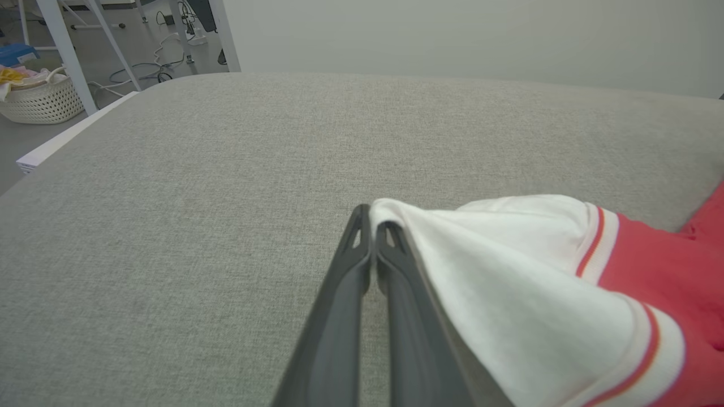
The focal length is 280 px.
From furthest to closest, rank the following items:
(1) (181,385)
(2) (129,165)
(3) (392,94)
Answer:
(3) (392,94) → (2) (129,165) → (1) (181,385)

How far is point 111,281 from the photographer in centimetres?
15.8

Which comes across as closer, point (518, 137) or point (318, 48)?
point (518, 137)

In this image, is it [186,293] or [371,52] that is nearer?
[186,293]

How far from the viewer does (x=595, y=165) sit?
22.8cm

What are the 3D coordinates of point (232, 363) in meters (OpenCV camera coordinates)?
(-0.063, 0.084, 0.132)

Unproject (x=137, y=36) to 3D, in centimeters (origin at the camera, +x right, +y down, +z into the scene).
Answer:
(-146.6, -102.5, 173.8)

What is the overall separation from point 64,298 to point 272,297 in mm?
124

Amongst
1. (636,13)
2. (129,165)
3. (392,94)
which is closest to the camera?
(129,165)

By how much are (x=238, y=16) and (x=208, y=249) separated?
58.2 cm

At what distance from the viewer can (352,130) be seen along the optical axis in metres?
0.258

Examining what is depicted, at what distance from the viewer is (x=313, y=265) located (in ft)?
0.542

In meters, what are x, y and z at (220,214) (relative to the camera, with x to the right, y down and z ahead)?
(-0.098, 0.015, 0.191)

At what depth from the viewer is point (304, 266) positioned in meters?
0.165

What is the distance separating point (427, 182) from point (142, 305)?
0.197m

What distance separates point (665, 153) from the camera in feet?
0.808

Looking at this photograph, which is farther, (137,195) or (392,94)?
(392,94)

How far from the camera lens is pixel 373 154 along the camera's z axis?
0.233 metres

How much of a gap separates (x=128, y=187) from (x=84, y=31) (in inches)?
110.34

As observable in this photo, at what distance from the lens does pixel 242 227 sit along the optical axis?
0.184 metres

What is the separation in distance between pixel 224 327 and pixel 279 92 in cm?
26.1

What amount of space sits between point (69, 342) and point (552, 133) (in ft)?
1.265

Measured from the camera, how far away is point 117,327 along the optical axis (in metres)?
0.141
